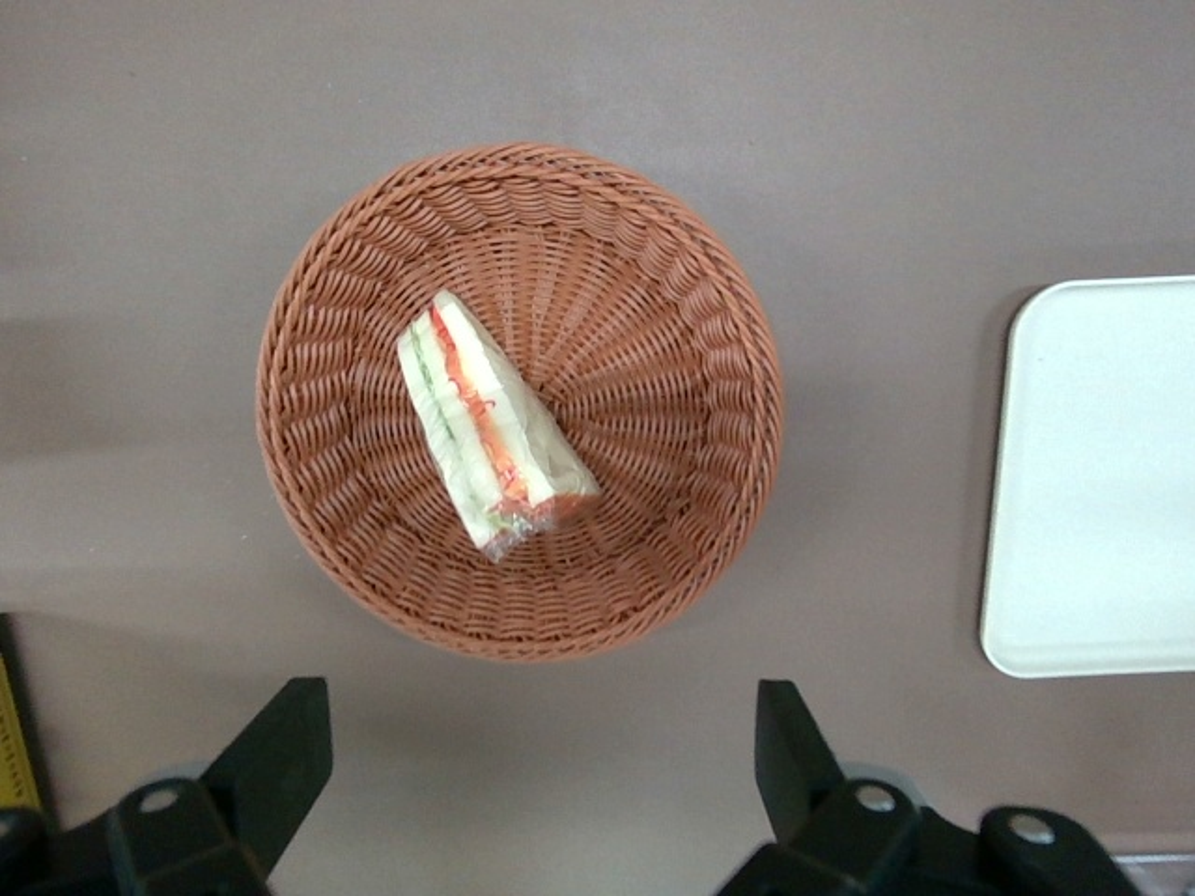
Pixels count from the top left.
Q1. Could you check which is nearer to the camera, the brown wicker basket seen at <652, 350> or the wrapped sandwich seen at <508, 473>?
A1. The wrapped sandwich is closest.

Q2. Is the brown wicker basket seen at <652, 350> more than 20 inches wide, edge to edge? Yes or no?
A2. no

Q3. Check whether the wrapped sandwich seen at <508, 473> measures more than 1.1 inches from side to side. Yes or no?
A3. yes

